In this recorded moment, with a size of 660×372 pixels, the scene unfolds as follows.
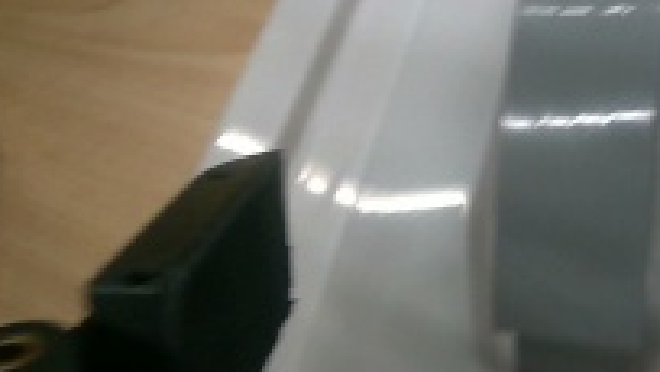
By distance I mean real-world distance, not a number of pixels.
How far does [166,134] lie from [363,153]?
5.0 centimetres

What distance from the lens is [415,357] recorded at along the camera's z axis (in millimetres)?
135

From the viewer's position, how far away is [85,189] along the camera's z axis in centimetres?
17.6

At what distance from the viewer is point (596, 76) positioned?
108 mm

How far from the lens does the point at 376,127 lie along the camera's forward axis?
161 mm

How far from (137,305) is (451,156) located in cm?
9.6

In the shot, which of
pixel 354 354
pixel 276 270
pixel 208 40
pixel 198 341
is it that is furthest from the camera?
pixel 208 40

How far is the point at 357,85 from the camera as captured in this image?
16.8 cm

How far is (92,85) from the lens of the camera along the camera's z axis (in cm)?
19.1

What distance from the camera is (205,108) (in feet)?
0.58

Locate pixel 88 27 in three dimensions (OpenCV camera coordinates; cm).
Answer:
(-6.3, -4.3, 20.1)

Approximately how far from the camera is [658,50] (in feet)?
0.34

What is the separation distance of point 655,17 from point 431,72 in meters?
0.06

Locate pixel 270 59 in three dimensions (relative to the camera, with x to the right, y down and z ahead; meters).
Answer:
(-0.014, -0.031, 0.178)

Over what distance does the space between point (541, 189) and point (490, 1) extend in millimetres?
75

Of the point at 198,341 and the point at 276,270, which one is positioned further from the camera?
the point at 276,270

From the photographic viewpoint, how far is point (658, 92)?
0.339 feet

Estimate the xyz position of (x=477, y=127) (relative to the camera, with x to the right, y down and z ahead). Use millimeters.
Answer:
(33, -13, 154)

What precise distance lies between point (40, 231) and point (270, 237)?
98 mm

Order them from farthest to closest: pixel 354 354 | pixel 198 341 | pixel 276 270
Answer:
1. pixel 354 354
2. pixel 276 270
3. pixel 198 341

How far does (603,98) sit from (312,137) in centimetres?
7.5

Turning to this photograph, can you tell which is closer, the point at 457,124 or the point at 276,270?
the point at 276,270

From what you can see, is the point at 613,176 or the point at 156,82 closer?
the point at 613,176
